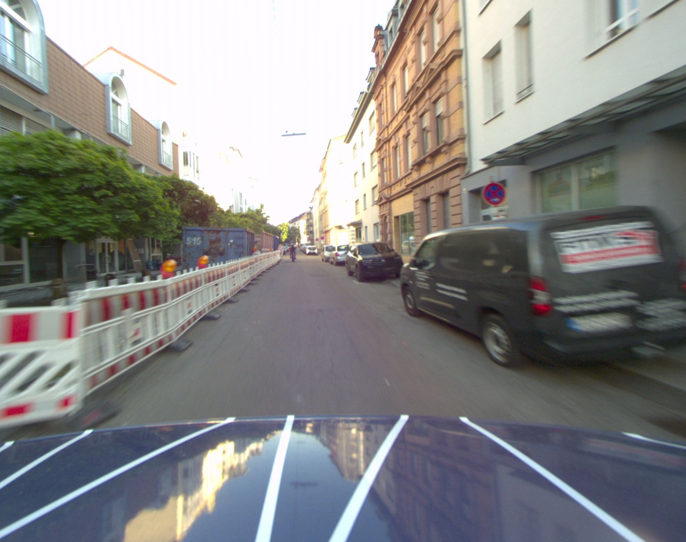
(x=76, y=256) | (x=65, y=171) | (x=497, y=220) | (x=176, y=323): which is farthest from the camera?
(x=76, y=256)

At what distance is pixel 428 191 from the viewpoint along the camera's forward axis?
15.0 metres

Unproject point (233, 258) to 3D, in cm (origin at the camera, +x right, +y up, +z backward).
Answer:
(-445, 49, -1290)

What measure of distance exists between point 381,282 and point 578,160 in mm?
8065

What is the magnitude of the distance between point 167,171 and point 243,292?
20.5 m

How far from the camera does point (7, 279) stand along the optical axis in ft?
45.9

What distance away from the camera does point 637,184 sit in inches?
247

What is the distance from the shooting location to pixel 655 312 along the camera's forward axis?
3790 millimetres

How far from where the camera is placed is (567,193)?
357 inches

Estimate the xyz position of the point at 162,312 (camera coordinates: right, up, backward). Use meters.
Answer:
(-2.70, -0.61, -4.68)

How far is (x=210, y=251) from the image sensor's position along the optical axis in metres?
12.5

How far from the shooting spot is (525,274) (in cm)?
387

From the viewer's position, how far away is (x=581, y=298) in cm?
377

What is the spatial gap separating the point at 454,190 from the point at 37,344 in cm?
1257

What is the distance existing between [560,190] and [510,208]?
1127mm

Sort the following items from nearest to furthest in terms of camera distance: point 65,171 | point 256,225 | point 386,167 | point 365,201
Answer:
point 65,171 → point 386,167 → point 365,201 → point 256,225

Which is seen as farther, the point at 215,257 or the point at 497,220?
the point at 215,257

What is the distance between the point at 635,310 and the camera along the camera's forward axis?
149 inches

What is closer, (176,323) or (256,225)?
(176,323)

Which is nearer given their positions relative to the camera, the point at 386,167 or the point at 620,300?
the point at 620,300

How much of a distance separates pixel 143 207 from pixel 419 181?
38.6 ft

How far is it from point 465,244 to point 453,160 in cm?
871

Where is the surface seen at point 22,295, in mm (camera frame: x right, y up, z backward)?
(-12315, -968, -11212)
